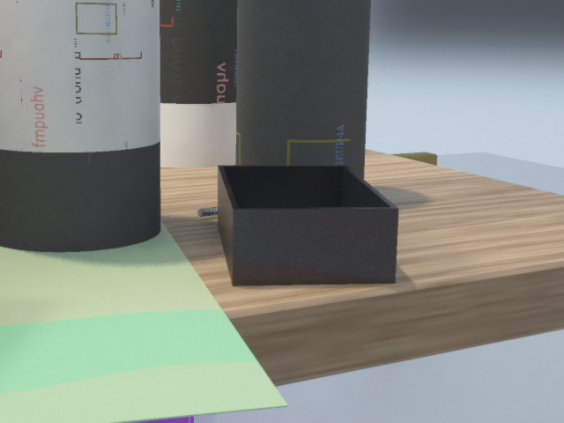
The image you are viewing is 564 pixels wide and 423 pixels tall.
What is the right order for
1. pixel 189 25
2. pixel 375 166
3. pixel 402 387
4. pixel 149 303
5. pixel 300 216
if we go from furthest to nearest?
pixel 402 387, pixel 375 166, pixel 189 25, pixel 300 216, pixel 149 303

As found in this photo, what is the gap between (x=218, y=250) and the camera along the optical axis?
1.229ft

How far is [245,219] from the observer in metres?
0.321

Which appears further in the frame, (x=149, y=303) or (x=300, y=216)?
(x=300, y=216)

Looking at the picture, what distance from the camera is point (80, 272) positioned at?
337mm

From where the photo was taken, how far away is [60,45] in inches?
13.72

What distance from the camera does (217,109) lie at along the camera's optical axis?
1.885ft

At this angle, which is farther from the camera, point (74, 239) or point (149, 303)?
point (74, 239)

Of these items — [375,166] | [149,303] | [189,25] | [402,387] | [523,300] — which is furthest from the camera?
[402,387]

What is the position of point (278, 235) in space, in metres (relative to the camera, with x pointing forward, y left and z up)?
(0.324, 0.001, -0.009)

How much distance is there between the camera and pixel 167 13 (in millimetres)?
556

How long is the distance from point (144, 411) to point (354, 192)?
19.3 centimetres

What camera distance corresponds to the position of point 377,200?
1.150 ft

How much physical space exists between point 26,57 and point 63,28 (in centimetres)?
1.8

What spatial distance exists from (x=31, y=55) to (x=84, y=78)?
2.1cm

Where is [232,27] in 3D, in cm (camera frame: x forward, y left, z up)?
(57.1, 3.1, 11.4)

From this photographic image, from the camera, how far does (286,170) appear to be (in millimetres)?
415

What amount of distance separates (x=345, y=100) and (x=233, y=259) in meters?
0.154

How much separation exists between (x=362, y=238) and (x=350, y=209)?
12 millimetres

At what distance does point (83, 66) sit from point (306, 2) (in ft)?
0.417

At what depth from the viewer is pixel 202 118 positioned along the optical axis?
57.2cm

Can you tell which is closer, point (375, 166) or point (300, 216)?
point (300, 216)

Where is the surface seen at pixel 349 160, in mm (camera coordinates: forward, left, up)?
(459, -34, 25)
